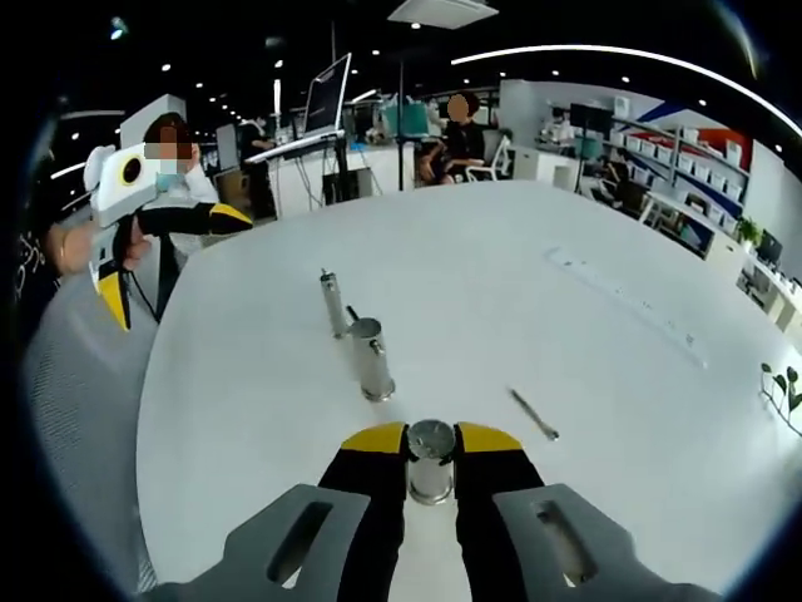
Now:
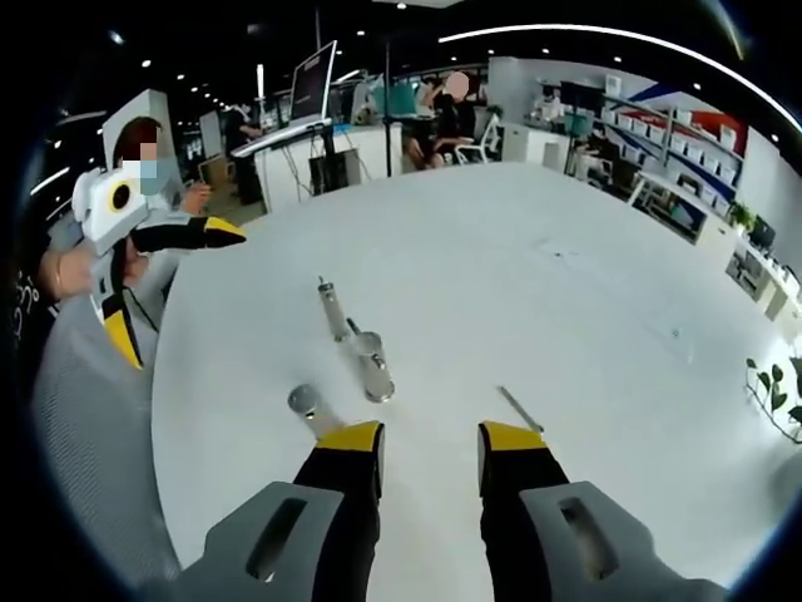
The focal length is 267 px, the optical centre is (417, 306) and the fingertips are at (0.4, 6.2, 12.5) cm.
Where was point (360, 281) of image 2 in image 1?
[365, 281]
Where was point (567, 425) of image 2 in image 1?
[581, 431]
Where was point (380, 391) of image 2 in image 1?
[379, 390]
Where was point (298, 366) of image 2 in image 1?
[297, 361]
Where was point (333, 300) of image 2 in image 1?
[335, 290]
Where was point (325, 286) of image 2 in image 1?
[327, 276]
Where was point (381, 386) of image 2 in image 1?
[381, 385]
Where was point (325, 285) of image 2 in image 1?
[327, 275]
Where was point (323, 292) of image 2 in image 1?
[325, 283]
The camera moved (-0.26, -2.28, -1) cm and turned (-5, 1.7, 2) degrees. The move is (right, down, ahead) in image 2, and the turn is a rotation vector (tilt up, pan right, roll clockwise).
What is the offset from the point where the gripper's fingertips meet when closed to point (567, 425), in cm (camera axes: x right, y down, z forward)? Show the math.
Match in image 1: (581, 431)
Lens distortion: large, but it has little effect on this depth
Corrected for the turn = (581, 431) rotated by (5, -1.7, -2) degrees = (569, 397)
Shift in y = 397 − 425 = -28 px
Pixels from centre = 397 − 306 = 91 px
Depth = (focal length × move down − pixels from centre × move ahead) ÷ shift = (267 × (-2.28) − 91 × (-1)) ÷ (-28) = (-608.76 − (-91)) ÷ (-28) = -517.76 ÷ (-28) = 18.5 cm
Right of the camera ≈ 12.8 cm
Down from the camera ≈ 10.2 cm
Offset = (right, down, depth) − fingertips = (12.8, 10.2, 18.5) − (0.4, 6.2, 12.5) = (12.4, 4.0, 6.0) cm
Between the fingers? no
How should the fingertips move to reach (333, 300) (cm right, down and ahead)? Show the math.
Match in image 1: (335, 290)
Lens distortion: small
Corrected for the turn = (335, 290) rotated by (5, -1.7, -2) degrees = (325, 269)
Shift in y = 269 − 300 = -31 px
Pixels from centre = 269 − 306 = -37 px
Depth = (focal length × move down − pixels from centre × move ahead) ÷ shift = (267 × (-2.28) − (-37) × (-1)) ÷ (-31) = (-608.76 − 37) ÷ (-31) = -645.76 ÷ (-31) = 20.8 cm
Right of the camera ≈ -6.7 cm
Down from the camera ≈ -0.5 cm
Offset = (right, down, depth) − fingertips = (-6.7, -0.5, 20.8) − (0.4, 6.2, 12.5) = (-7.1, -6.7, 8.3) cm
Between the fingers? no
